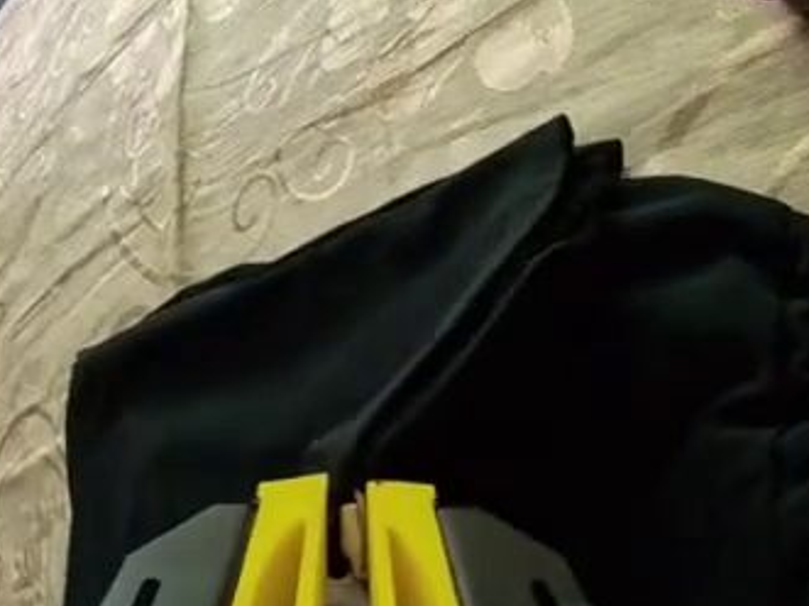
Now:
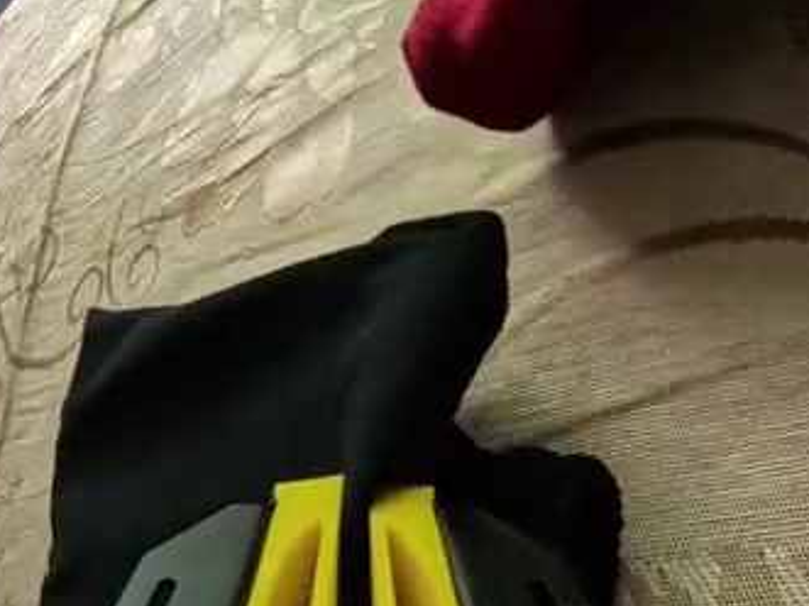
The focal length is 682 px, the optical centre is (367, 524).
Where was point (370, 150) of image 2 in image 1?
[597, 24]
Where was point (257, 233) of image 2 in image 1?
[481, 108]
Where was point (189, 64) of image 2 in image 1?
out of view
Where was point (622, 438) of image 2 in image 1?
out of view
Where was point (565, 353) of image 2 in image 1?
out of view
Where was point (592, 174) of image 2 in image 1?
out of view
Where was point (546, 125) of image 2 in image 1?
out of view
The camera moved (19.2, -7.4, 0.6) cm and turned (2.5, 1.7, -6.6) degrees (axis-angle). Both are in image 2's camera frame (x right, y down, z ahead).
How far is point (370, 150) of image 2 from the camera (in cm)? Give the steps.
In image 1: (597, 24)
Lens distortion: too large to triangulate
Depth ≈ 41.3 cm
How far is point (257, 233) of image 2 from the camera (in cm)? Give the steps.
In image 1: (481, 108)
Lens distortion: too large to triangulate
Depth ≈ 47.0 cm
